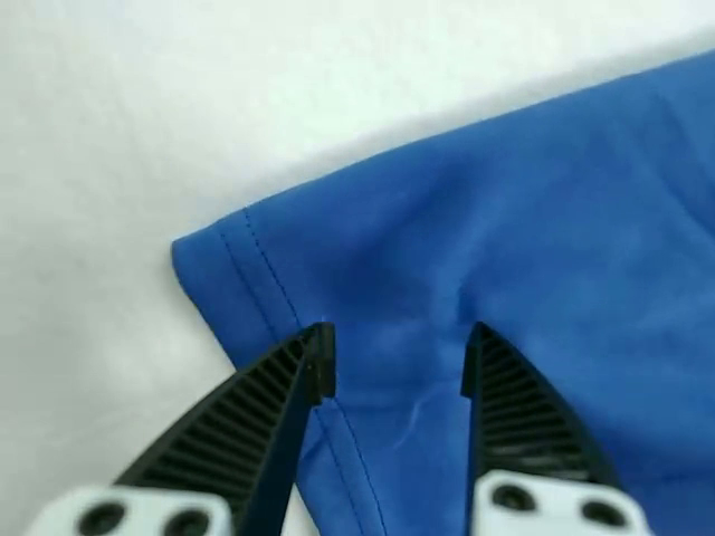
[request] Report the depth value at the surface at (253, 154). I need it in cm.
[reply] 14.7 centimeters
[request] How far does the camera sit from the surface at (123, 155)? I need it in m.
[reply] 0.143 meters
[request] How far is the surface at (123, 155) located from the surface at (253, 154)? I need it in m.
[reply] 0.036 meters
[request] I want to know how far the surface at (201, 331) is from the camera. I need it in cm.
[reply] 15.6 centimeters
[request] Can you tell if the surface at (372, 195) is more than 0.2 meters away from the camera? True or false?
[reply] false
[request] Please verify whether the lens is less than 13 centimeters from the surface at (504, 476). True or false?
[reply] true
